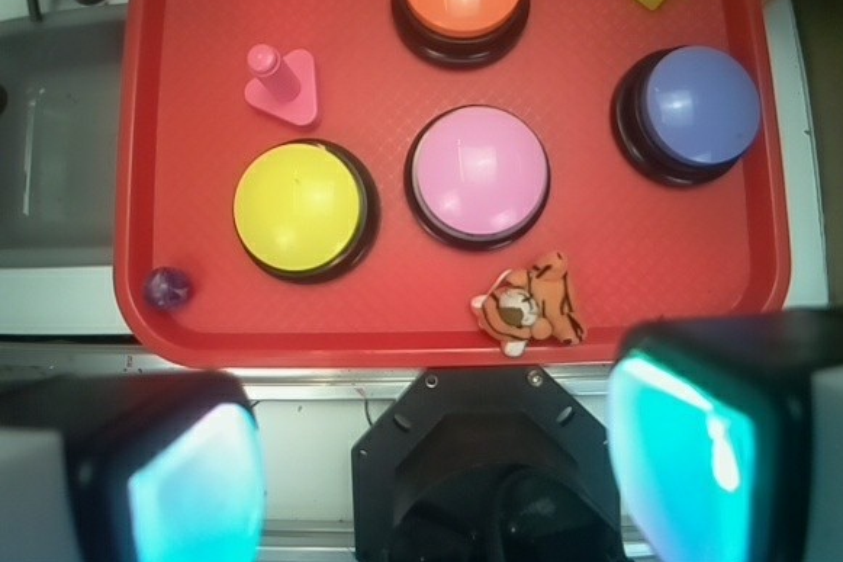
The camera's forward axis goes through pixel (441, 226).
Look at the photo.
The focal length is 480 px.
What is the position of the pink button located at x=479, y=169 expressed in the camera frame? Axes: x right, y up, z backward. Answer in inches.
(0.8, 1.2, -10.4)
